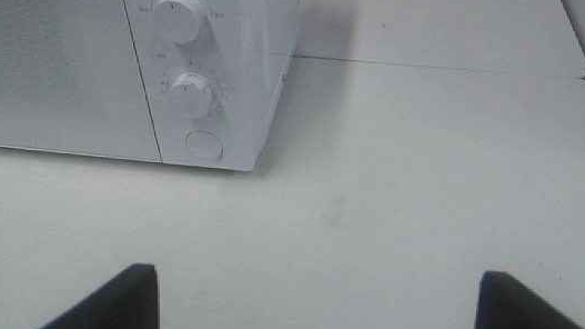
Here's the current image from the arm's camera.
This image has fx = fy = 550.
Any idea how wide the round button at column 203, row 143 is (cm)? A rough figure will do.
3 cm.

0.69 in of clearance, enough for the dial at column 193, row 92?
No.

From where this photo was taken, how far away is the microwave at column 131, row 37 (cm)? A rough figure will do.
46 cm.

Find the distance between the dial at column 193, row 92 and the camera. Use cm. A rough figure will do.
47 cm.

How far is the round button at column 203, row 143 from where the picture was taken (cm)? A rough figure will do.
53 cm.

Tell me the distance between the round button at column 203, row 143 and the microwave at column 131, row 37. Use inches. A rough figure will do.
5 in.

